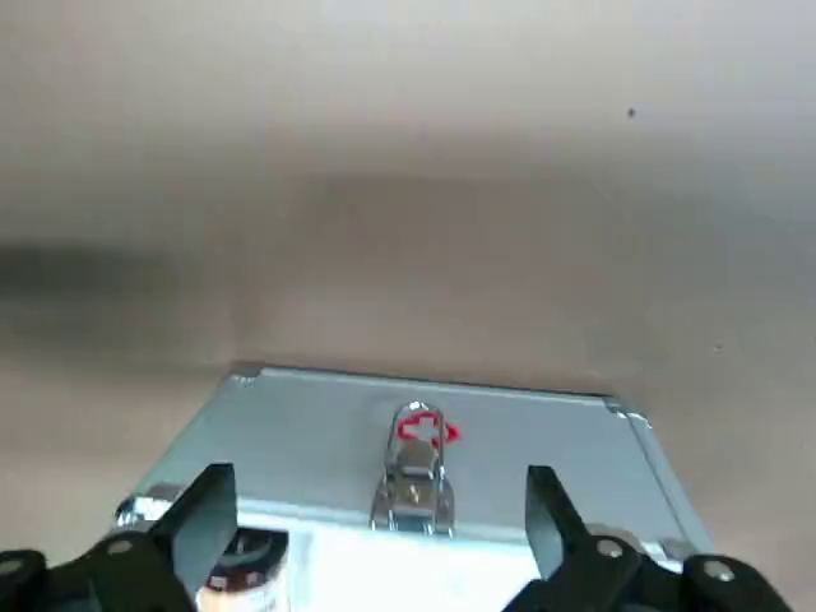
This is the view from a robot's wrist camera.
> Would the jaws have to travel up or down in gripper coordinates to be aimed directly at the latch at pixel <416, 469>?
Down
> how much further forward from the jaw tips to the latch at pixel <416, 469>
58 mm
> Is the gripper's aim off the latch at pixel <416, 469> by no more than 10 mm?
No
